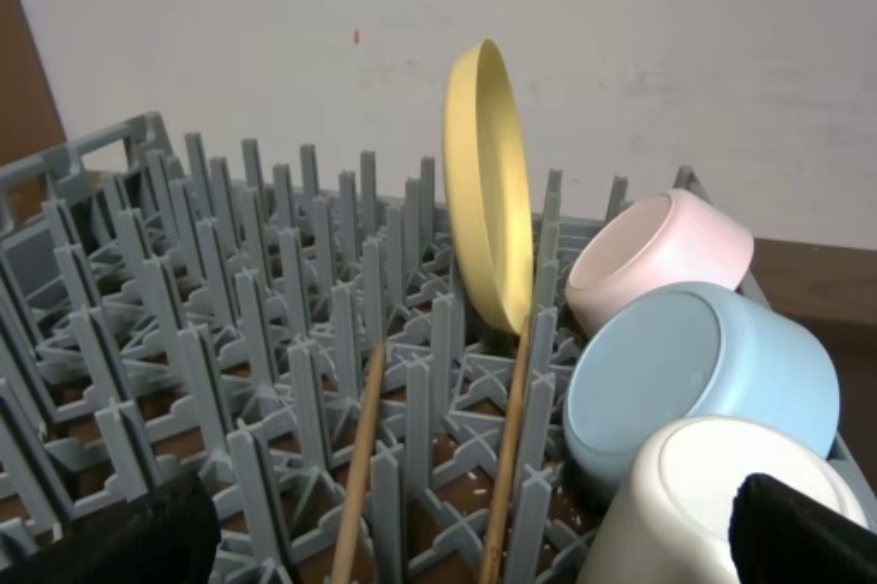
Input: Need the left-right offset of the yellow plate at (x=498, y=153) wrt the fingertips. Reply in plain English.
Output: 23 millimeters right or so.
Input: Say the depth of the yellow plate. Reply in plain English.
Output: About 401 millimeters from the camera.
